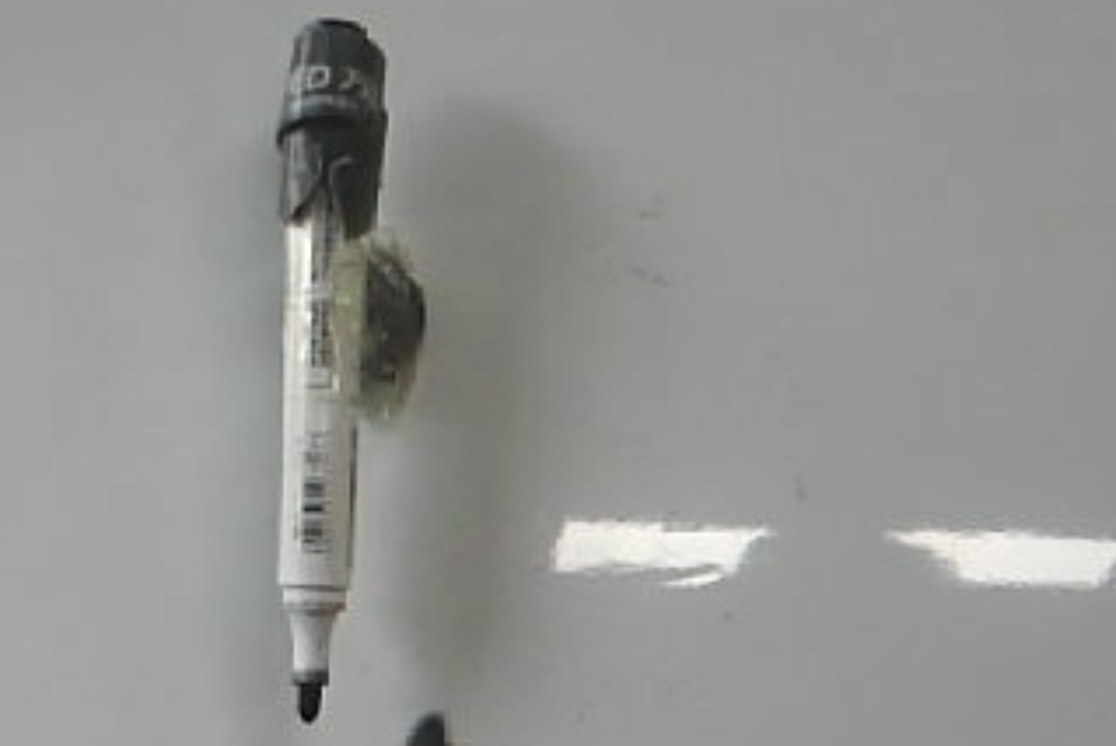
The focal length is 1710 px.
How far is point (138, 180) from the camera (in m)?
0.37
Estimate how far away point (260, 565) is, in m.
0.35
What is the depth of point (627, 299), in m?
0.36
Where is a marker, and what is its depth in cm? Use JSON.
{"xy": [330, 113], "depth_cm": 29.9}
